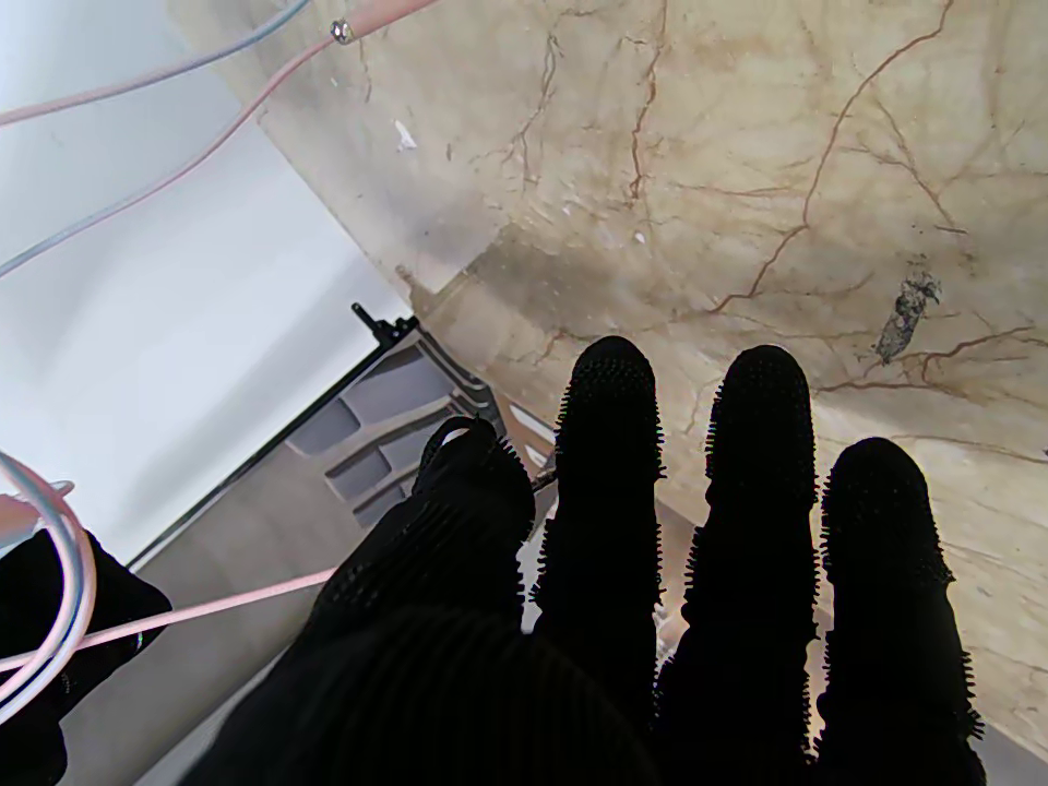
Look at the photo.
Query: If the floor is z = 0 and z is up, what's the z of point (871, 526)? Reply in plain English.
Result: Relative to the floor, the height of point (871, 526) is 3.0 in.
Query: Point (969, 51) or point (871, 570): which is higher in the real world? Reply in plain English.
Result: Of point (969, 51) and point (871, 570), point (871, 570) is higher.
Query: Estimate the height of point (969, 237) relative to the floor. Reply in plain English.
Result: Relative to the floor, the height of point (969, 237) is 0.0 in.
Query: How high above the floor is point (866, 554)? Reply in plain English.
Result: Relative to the floor, the height of point (866, 554) is 3.2 in.
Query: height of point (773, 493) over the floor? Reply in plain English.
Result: Point (773, 493) is 3.3 in above the floor.
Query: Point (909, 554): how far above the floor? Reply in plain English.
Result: Relative to the floor, the height of point (909, 554) is 3.0 in.
